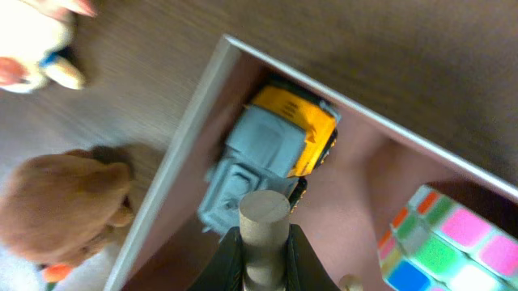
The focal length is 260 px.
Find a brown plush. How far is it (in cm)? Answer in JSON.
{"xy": [63, 209], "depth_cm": 21.7}
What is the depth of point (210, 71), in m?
0.23
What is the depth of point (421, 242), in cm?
13.4
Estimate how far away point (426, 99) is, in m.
0.18
